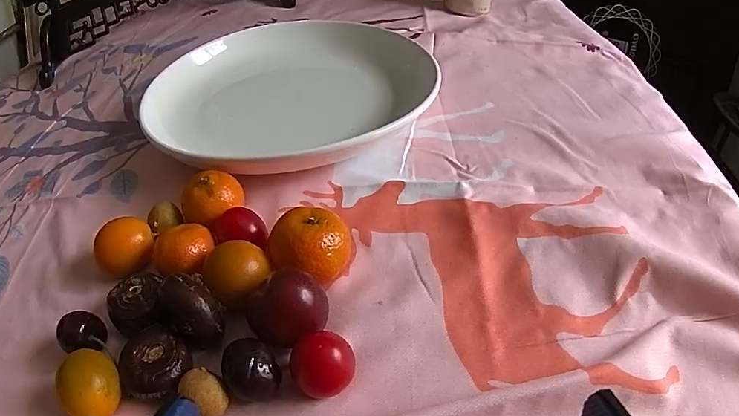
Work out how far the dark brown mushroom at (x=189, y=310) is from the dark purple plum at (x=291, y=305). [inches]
2.0 inches
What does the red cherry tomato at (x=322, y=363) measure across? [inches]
1.2 inches
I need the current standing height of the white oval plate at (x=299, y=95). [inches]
1.2 inches
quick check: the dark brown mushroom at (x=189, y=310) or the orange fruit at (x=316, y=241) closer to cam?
the dark brown mushroom
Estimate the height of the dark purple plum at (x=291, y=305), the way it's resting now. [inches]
1.1 inches
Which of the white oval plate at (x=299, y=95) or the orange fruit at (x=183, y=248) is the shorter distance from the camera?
the orange fruit
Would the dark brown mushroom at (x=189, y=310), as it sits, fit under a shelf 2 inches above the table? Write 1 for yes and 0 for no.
1
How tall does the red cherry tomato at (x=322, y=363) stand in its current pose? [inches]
0.7 inches
